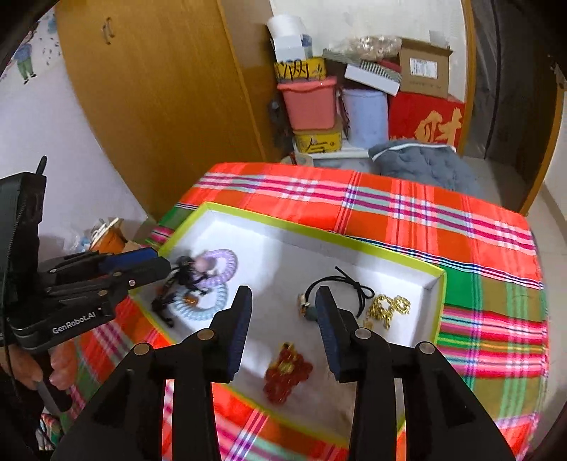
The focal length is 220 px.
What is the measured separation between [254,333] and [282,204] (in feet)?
0.54

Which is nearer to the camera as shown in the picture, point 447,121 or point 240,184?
point 240,184

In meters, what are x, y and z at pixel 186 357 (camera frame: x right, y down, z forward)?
(-0.034, 0.042, 0.063)

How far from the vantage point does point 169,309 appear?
0.677ft

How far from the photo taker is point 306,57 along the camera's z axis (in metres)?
0.60

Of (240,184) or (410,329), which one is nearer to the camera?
(410,329)

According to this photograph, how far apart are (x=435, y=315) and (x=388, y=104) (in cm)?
89.8

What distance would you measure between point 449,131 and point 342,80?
565 mm

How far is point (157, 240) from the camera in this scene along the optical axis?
293mm

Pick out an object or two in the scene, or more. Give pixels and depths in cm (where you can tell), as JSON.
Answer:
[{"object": "pink bead", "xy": [204, 262], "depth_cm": 21.8}, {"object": "red bead bracelet", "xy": [287, 372]}, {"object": "round charm", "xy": [336, 285], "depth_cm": 19.3}, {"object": "gold chain", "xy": [387, 306]}, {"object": "pale blue coil tie", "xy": [209, 306]}, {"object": "purple coil tie", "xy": [229, 265]}]

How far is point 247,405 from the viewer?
139 millimetres

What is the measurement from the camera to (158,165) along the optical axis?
0.77m

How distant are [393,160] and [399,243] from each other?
23.03 inches

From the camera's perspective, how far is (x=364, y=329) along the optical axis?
0.258ft

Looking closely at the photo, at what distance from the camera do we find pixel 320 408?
0.418 ft

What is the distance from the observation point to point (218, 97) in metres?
0.52

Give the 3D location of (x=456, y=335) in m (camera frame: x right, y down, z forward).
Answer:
(0.156, 0.087, 0.133)

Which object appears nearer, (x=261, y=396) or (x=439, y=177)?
(x=261, y=396)
